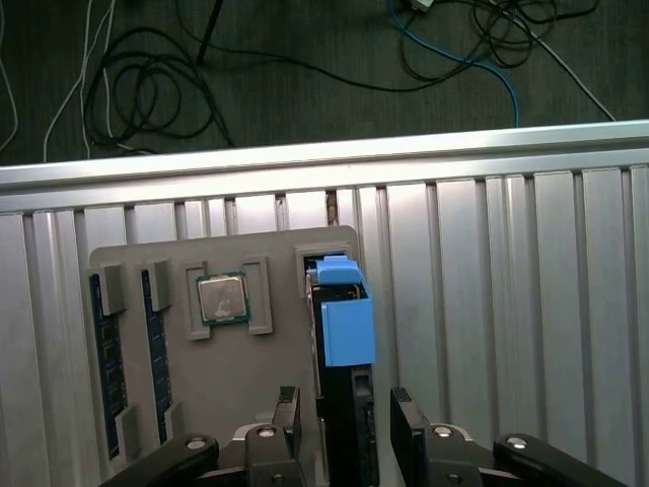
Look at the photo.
To grasp the processor chip at (221, 293), the gripper must open about 0.034 metres.
